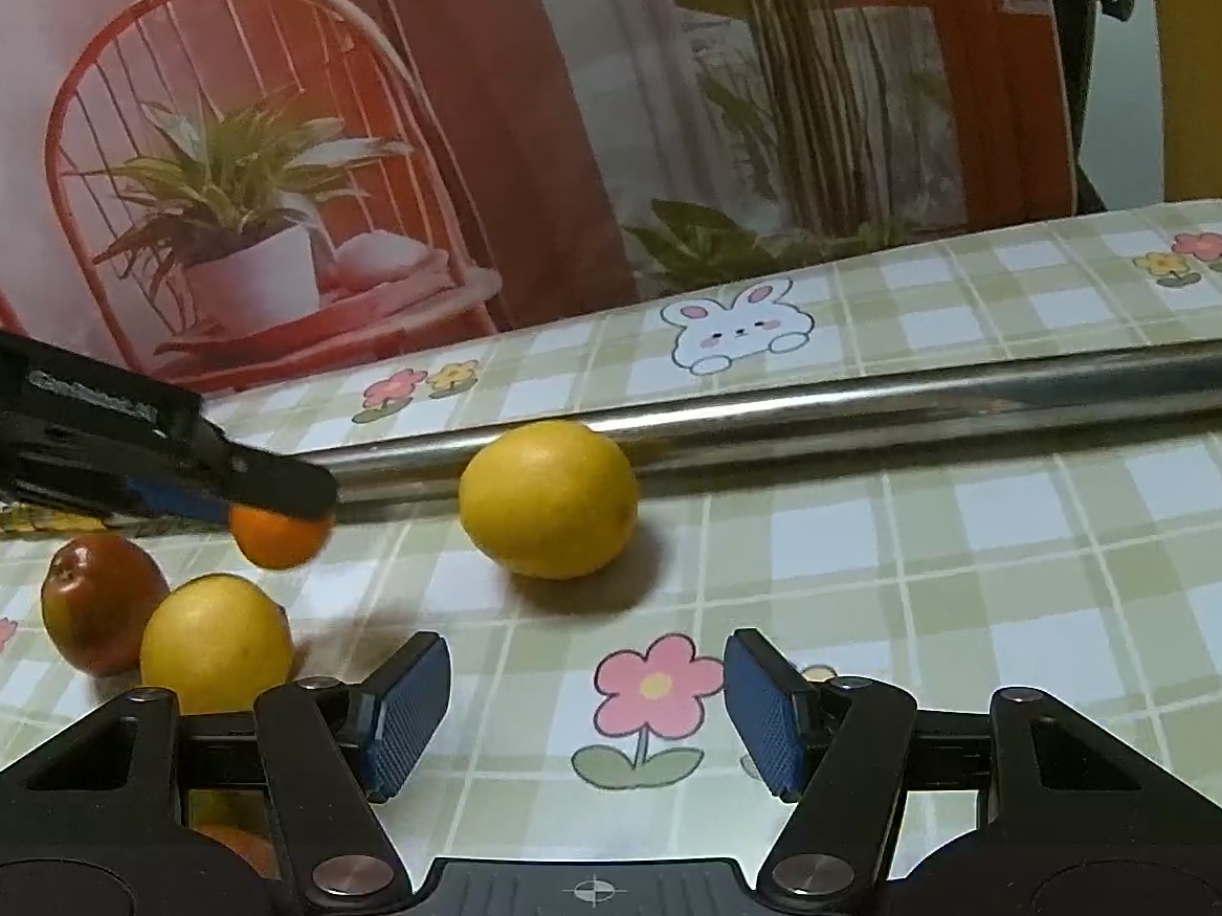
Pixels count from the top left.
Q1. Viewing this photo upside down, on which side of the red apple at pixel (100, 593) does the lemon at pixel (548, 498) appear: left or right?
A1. left

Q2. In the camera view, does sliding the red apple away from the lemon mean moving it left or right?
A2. left

